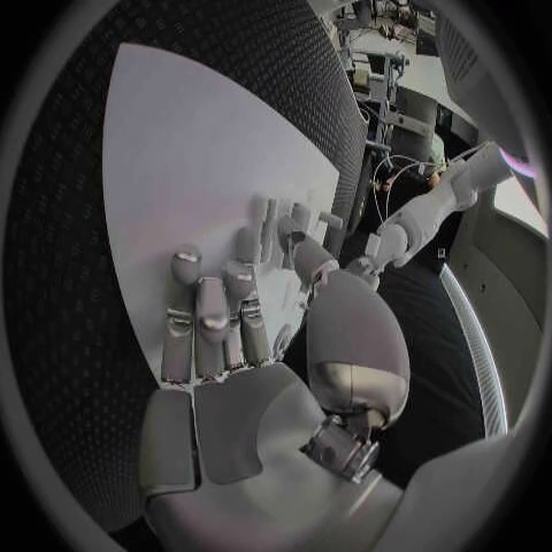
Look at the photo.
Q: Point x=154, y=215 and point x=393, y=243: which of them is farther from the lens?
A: Point x=393, y=243
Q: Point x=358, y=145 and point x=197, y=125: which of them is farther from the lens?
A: Point x=358, y=145
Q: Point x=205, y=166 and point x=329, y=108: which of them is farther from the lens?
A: Point x=329, y=108
